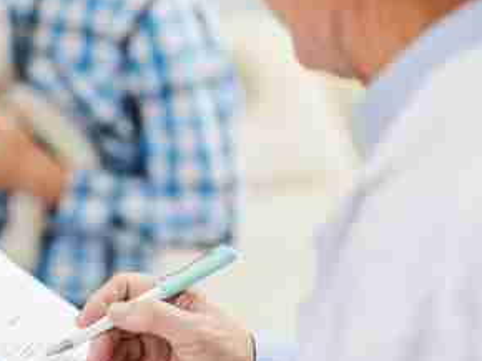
Question: open gripper how much for the teal pen (cm)? A rough figure will do.
Answer: 1

Question: Estimate depth: the teal pen. [cm] A rough figure will do.
Answer: 95

Question: how long the teal pen in real life
[cm] A rough figure will do.
Answer: 15

